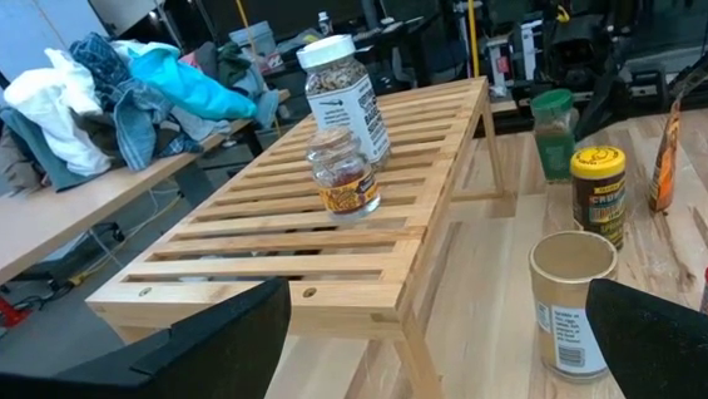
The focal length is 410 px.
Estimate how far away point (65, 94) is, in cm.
108.3
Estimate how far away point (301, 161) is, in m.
0.44
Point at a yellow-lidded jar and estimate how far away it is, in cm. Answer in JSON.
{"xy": [597, 161], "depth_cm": 39.8}
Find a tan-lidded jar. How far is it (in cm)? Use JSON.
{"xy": [575, 256], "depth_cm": 31.5}
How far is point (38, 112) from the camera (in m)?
1.09
